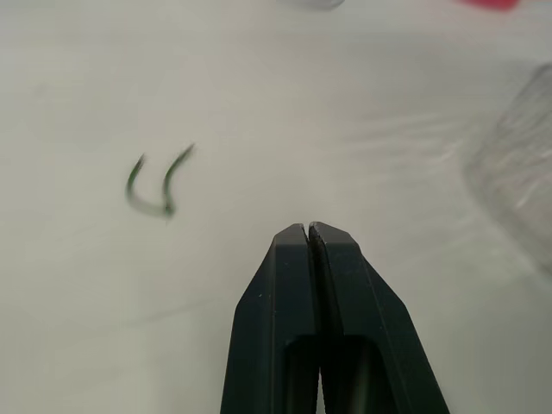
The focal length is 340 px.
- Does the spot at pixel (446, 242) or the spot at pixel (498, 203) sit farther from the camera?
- the spot at pixel (498, 203)
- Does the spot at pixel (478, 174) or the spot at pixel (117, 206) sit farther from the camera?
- the spot at pixel (478, 174)
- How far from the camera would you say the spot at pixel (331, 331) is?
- 62 mm
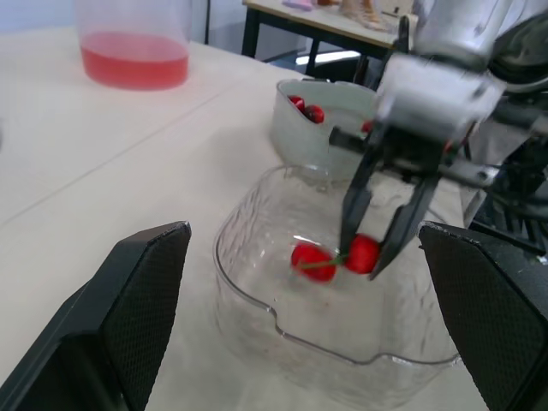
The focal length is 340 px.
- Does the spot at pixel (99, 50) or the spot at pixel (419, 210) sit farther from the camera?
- the spot at pixel (99, 50)
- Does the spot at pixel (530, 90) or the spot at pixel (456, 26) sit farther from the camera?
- the spot at pixel (530, 90)
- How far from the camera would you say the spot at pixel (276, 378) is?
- 217 mm
